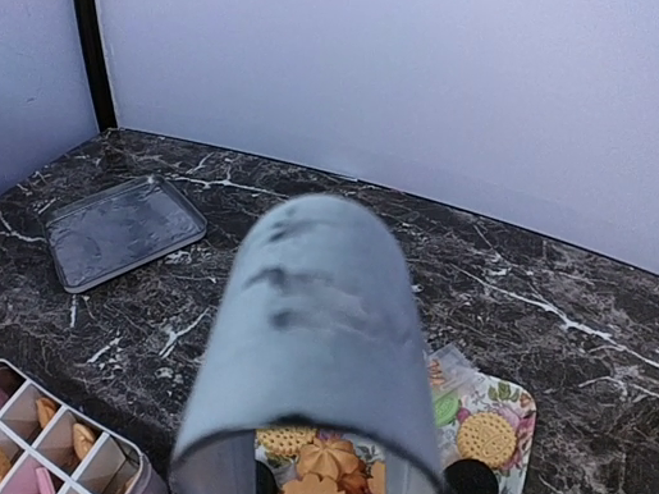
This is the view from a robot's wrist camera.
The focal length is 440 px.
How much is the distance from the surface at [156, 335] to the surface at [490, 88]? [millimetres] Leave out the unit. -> 463
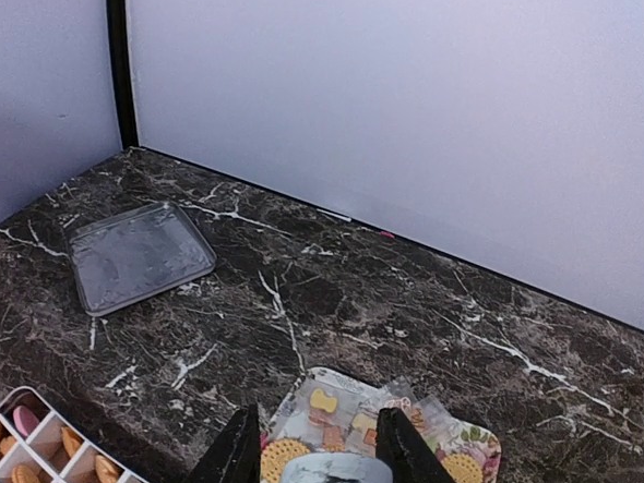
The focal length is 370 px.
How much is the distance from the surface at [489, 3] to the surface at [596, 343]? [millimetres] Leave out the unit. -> 472
